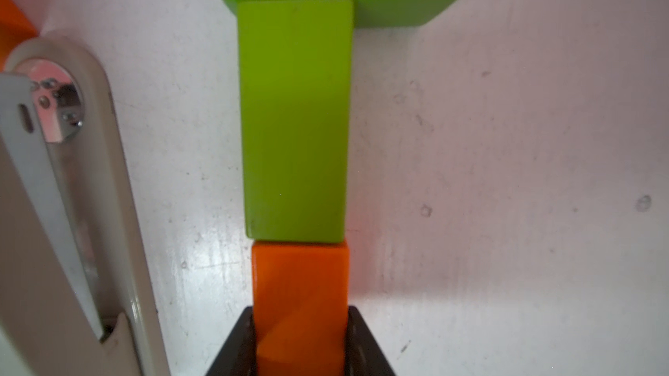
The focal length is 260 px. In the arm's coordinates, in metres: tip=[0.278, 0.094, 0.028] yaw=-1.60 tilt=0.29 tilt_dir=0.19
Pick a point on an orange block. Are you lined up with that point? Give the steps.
Orange block: pixel (300, 274)
Going straight down, the gripper lands at: (307, 321)
Offset right in the image ≈ -0.002 m
Offset up in the image ≈ 0.023 m
Image right, in the arm's axes = (cos(yaw), sin(yaw)) = (cos(-1.60), sin(-1.60)) = (-0.029, -1.000)
Image up, in the arm's axes = (-sin(yaw), cos(yaw)) = (1.000, -0.029)
Move = offset right × image right + offset up × image up = -0.002 × (-0.029, -1.000) + 0.023 × (1.000, -0.029) = (0.023, 0.001) m
Target = tip + move = (0.278, 0.094) + (0.023, 0.001) = (0.301, 0.095) m
Length of the move = √(0.023² + 0.001²) = 0.023 m
Lined up (within 0.02 m)? 0.023 ≥ 0.02, so no
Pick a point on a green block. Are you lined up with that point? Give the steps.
Green block: pixel (294, 119)
Going straight down, the gripper lands at: (307, 321)
Offset right in the image ≈ -0.004 m
Offset up in the image ≈ 0.067 m
Image right, in the arm's axes = (cos(yaw), sin(yaw)) = (cos(-1.60), sin(-1.60)) = (-0.029, -1.000)
Image up, in the arm's axes = (-sin(yaw), cos(yaw)) = (1.000, -0.029)
Move = offset right × image right + offset up × image up = -0.004 × (-0.029, -1.000) + 0.067 × (1.000, -0.029) = (0.067, 0.002) m
Target = tip + move = (0.278, 0.094) + (0.067, 0.002) = (0.345, 0.096) m
Length of the move = √(0.067² + 0.002²) = 0.067 m
Lined up (within 0.02 m)? 0.067 ≥ 0.02, so no
